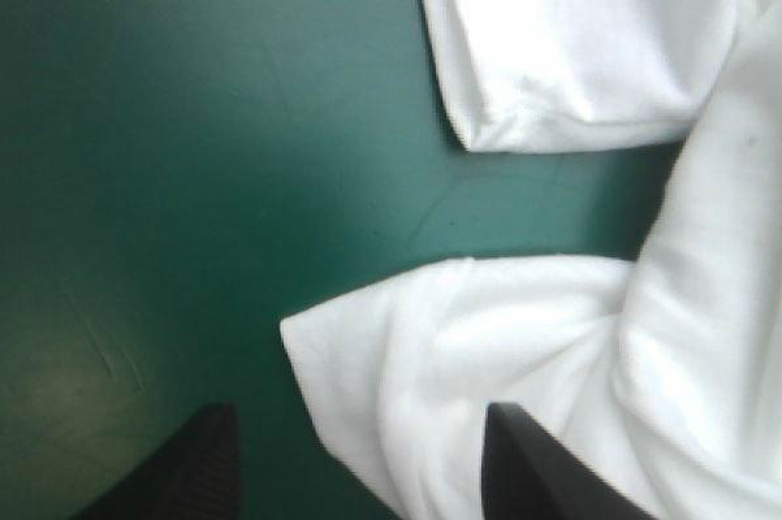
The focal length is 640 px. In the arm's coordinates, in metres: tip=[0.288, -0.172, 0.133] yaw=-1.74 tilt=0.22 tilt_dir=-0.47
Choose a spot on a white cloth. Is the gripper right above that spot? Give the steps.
White cloth: at (647, 363)
Going straight down, the gripper lands at: (353, 374)
Gap right in the image ≈ 0.069 m
Gap up in the image ≈ 0.005 m
Image right, in the arm's axes = (cos(yaw), sin(yaw)) = (cos(-1.74), sin(-1.74)) = (-0.168, -0.986)
Image up, in the arm's axes = (-sin(yaw), cos(yaw)) = (0.986, -0.168)
Move = gap right × image right + gap up × image up = 0.069 × (-0.168, -0.986) + 0.005 × (0.986, -0.168) = (-0.007, -0.069) m
Target = tip + move = (0.288, -0.172) + (-0.007, -0.069) = (0.281, -0.241) m
Length of the move = √((-0.007)² + (-0.069)²) = 0.069 m
Lined up (within 0.02 m)? 0.069 ≥ 0.02, so no
